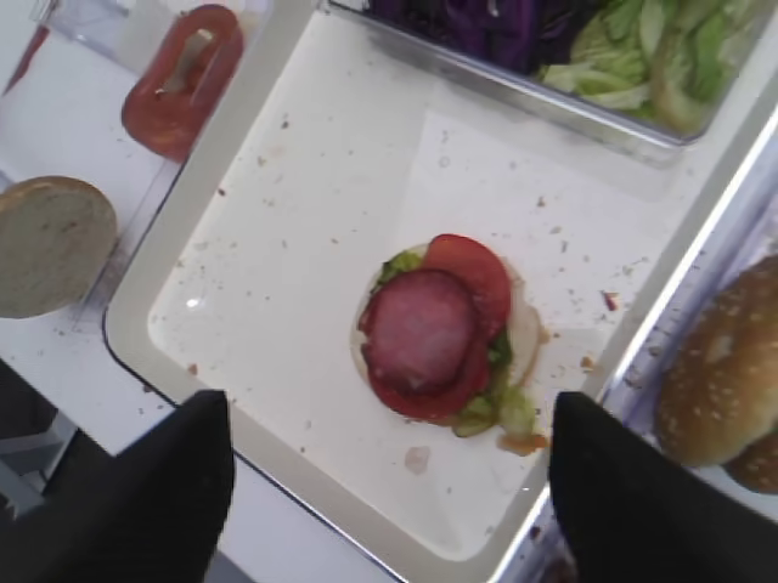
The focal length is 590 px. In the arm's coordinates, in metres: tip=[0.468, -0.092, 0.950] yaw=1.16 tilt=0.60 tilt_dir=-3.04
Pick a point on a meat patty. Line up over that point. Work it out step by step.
Meat patty: pixel (419, 330)
Spot straight below the gripper: (499, 392)
Offset right in the picture ≈ -0.034 m
Offset up in the picture ≈ 0.027 m
Picture right, in the arm's axes = (cos(yaw), sin(yaw)) = (cos(1.16), sin(1.16)) = (0.399, 0.917)
Picture up, in the arm's axes = (-sin(yaw), cos(yaw)) = (-0.917, 0.399)
Move = offset right · picture right + offset up · picture up = -0.034 · (0.399, 0.917) + 0.027 · (-0.917, 0.399) = (-0.038, -0.020) m
Target = tip + move = (0.468, -0.092) + (-0.038, -0.020) = (0.430, -0.112) m
Length of the move = √((-0.038)² + (-0.020)²) = 0.043 m
Lined up before moving (within 0.02 m)? 0.043 ≥ 0.02, so no
